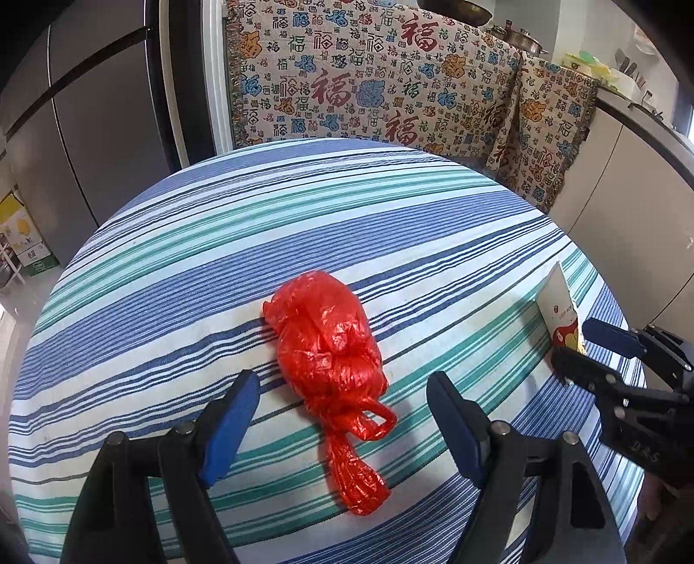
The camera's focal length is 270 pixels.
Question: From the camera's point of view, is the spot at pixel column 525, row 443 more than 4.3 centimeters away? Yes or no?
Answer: Yes

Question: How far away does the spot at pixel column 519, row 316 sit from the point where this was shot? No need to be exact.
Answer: About 17 centimeters

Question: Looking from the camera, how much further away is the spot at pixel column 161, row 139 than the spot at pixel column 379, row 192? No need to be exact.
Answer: About 26 centimeters

